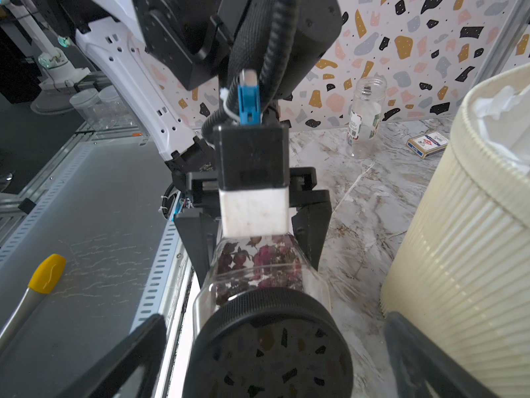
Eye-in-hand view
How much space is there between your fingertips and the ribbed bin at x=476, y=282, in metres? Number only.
0.156
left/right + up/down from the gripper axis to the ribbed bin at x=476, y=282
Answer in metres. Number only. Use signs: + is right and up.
0.142, -0.034
